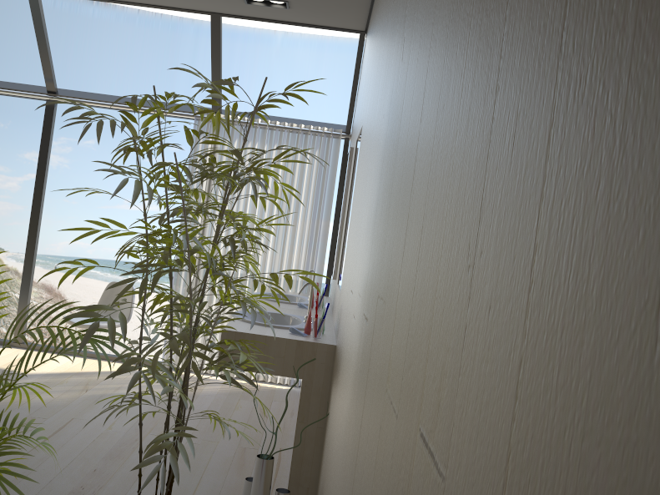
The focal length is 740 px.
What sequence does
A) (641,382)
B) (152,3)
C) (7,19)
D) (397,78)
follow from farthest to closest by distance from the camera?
(7,19) → (152,3) → (397,78) → (641,382)

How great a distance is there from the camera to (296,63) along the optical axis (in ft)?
53.0

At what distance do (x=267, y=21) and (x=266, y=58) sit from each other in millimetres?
11209

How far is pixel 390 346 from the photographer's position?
1220 millimetres

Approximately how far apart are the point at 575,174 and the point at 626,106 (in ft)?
0.22

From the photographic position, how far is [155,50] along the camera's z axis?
15922 mm

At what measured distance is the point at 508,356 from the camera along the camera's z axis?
0.51 m

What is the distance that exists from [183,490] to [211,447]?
69 centimetres

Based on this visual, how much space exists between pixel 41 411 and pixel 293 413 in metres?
1.68

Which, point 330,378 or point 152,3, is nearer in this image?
point 330,378

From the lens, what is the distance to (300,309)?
468 cm

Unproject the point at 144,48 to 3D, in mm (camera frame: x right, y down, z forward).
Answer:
(-4059, -4353, 15874)

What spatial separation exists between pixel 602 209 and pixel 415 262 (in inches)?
26.9

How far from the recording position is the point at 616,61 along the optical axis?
1.25 feet

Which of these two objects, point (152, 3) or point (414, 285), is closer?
point (414, 285)

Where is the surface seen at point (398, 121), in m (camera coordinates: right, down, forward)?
(0.15, -0.28, 1.64)

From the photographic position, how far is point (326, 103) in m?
16.1

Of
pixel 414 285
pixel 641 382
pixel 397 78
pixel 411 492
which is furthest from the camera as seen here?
pixel 397 78

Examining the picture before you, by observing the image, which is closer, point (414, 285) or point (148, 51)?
point (414, 285)

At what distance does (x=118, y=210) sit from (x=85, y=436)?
1248 centimetres

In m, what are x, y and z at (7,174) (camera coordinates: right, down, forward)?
(-6.68, -1.52, 14.99)

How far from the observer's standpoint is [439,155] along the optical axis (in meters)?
0.95

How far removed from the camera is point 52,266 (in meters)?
15.6
